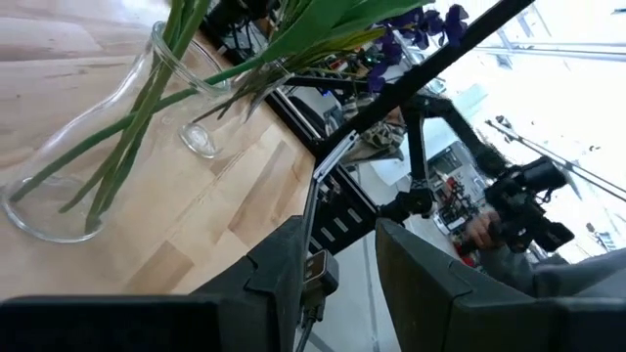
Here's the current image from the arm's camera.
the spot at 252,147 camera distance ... 51.1 centimeters
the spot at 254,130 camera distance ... 55.9 centimeters
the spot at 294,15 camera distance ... 17.0 centimeters
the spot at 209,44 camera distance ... 64.3 centimeters
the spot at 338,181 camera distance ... 77.8 centimeters
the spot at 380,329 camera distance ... 242.4 centimeters
